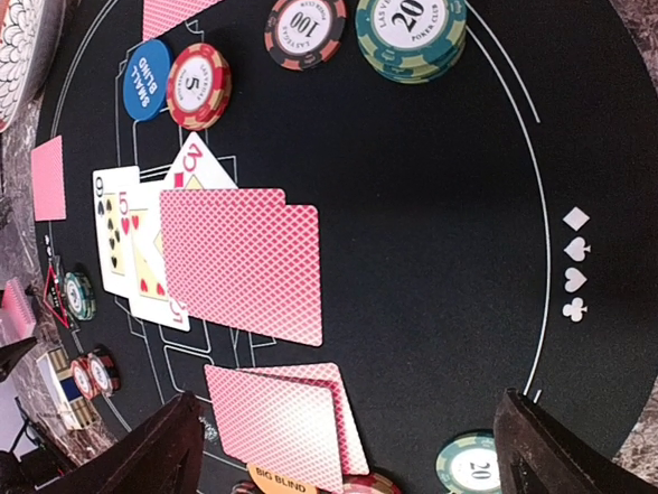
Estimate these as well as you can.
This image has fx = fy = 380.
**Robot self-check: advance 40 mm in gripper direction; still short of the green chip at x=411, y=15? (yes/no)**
yes

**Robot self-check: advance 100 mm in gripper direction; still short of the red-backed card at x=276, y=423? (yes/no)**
no

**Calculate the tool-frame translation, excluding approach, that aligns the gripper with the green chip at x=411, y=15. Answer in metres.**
You'd move 0.021 m right and 0.102 m up.

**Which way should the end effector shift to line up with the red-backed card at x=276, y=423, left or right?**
Left, judging by the image.

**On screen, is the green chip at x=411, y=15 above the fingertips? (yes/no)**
Yes.

